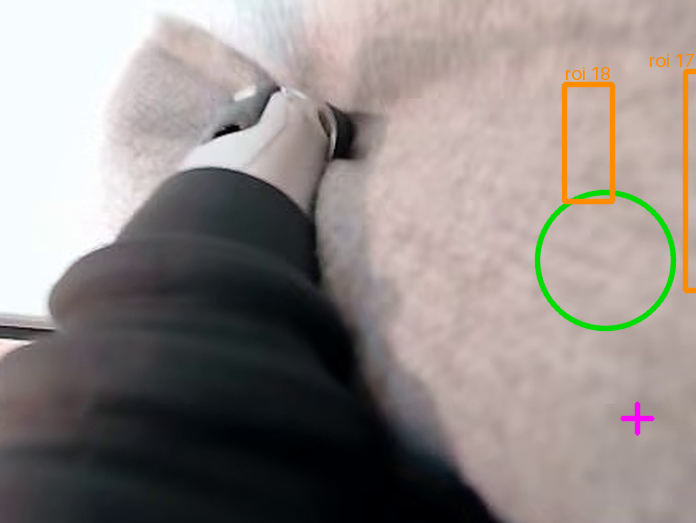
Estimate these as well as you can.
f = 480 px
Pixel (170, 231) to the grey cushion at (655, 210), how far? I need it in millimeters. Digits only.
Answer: 70
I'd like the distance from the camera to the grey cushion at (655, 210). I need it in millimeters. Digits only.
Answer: 57
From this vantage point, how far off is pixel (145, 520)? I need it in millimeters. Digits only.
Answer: 54
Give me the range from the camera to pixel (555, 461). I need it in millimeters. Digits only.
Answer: 58
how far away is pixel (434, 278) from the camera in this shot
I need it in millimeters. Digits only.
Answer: 73
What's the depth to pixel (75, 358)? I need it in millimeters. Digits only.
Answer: 68
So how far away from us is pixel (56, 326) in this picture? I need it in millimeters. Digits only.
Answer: 74
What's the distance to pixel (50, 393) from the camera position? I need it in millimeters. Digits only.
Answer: 65
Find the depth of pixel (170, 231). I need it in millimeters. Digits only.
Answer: 79
